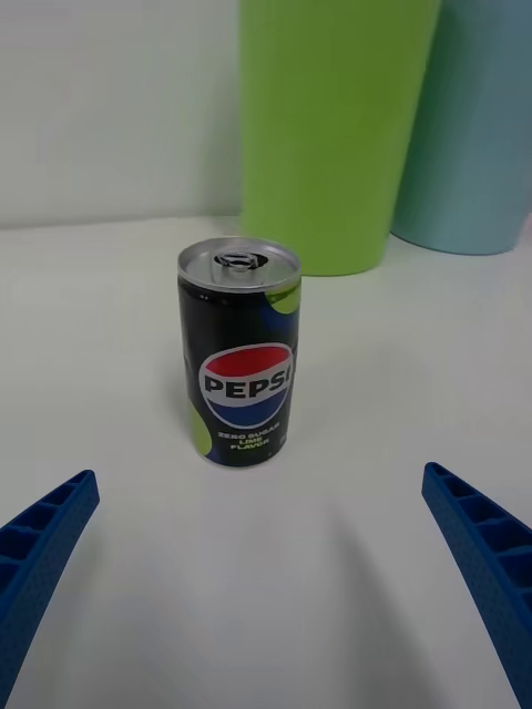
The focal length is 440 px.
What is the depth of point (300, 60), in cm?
30.4
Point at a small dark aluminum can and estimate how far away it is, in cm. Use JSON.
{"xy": [238, 351], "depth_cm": 17.9}
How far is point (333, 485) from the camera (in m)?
0.211
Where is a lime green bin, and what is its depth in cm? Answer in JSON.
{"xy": [333, 121], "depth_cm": 32.3}
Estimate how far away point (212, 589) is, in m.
0.170
